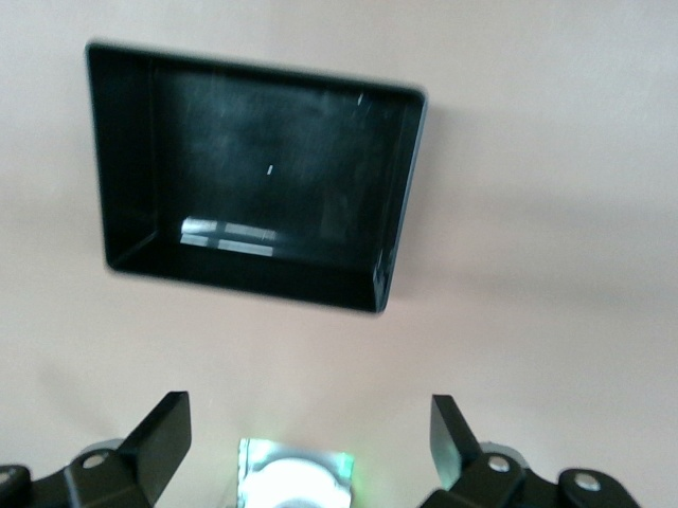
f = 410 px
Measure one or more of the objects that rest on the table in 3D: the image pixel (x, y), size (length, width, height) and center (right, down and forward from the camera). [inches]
black plastic tray: [285, 183], [13.0, 9.4, 3.4], [-3.4, -3.3, 18.6] in

